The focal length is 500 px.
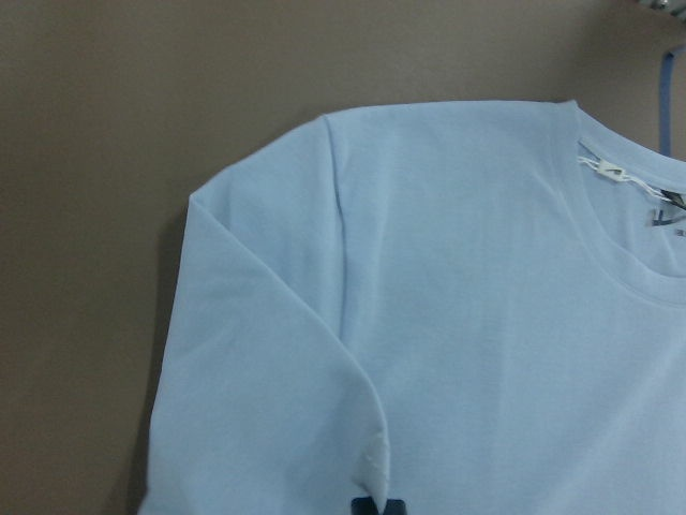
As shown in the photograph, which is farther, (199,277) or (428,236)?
(428,236)

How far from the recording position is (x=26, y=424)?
19.1 centimetres

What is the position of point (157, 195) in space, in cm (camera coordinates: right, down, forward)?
(-8.3, -2.9, 22.1)

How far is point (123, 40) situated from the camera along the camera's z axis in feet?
0.750

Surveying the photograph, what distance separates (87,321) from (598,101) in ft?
1.037

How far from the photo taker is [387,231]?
253 mm

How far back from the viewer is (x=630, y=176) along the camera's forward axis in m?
0.314

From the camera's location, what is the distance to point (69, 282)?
0.204 m

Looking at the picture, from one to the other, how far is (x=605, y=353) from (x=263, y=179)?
8.37 inches

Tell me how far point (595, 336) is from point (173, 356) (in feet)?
0.743

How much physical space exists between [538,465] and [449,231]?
5.08 inches

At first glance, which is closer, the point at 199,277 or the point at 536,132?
the point at 199,277

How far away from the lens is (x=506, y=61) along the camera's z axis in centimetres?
29.8

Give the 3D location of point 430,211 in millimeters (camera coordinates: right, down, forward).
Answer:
(46, -26, 264)

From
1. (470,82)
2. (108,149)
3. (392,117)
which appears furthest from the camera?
(470,82)

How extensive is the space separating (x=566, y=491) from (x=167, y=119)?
27.2 centimetres

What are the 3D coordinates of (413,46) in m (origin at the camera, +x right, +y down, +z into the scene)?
(0.039, -0.120, 0.279)

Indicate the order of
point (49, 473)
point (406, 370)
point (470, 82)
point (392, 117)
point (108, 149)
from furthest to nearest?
point (470, 82)
point (392, 117)
point (406, 370)
point (108, 149)
point (49, 473)

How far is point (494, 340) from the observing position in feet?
0.858

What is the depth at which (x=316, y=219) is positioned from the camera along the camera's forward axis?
0.795 feet

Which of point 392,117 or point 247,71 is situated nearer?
point 247,71

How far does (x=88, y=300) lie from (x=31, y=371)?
0.034 m

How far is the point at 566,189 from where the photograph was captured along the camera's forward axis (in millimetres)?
295
